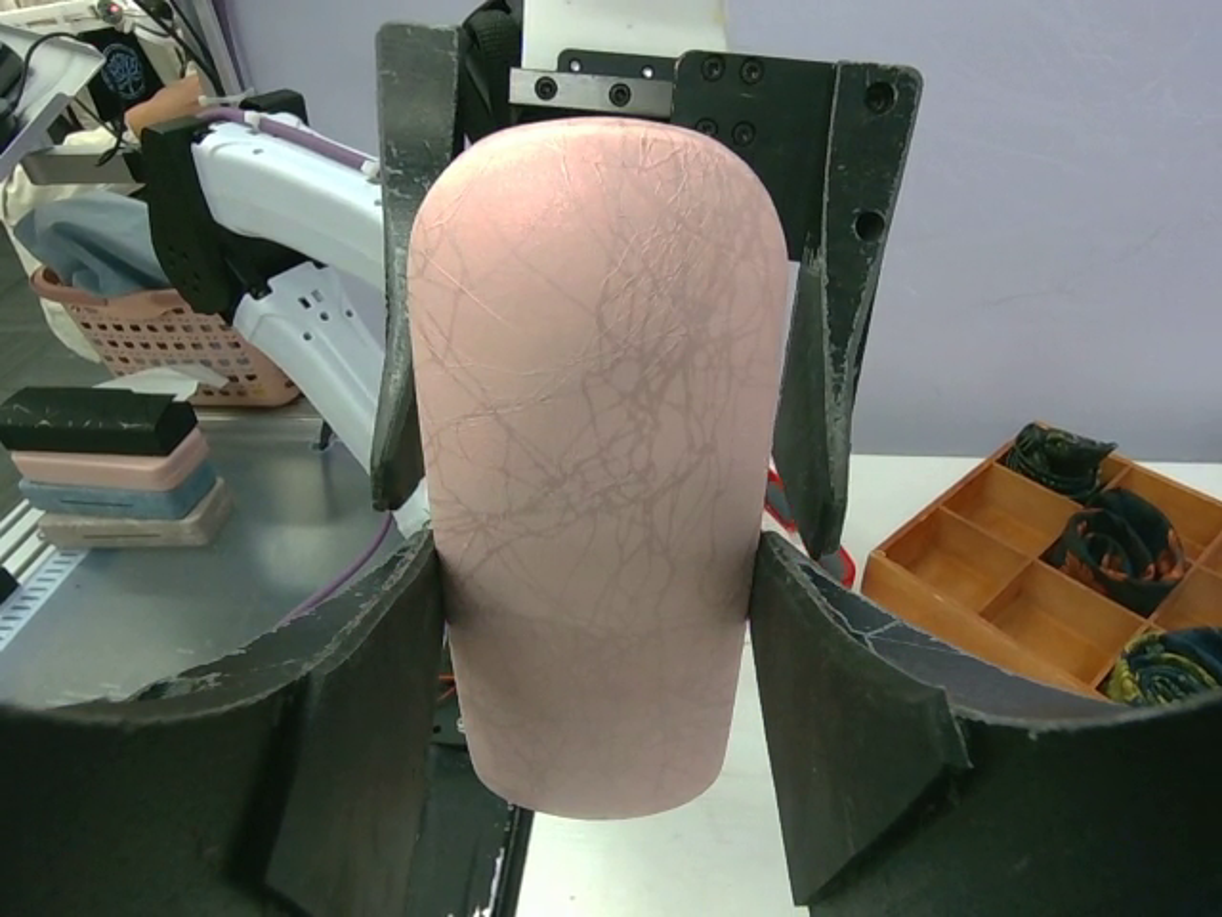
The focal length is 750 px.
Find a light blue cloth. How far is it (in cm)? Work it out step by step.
Location: (90, 237)
Edges: (76, 197), (102, 297)
Size in the image = √((102 - 76)² + (297 - 197)²) = 103 px
True size ≈ 10.1 cm
Distance = focal length · true size / size in the image = 750 · 10.1 / 103 = 73.5 cm
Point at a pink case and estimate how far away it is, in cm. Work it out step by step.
Location: (134, 472)
Edges: (30, 480), (206, 456)
Size in the image = √((206 - 30)² + (480 - 456)²) = 178 px
True size ≈ 15.6 cm
Distance = focal length · true size / size in the image = 750 · 15.6 / 178 = 65.7 cm
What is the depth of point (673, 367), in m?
0.107
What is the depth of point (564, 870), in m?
0.466
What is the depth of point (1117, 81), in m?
0.578
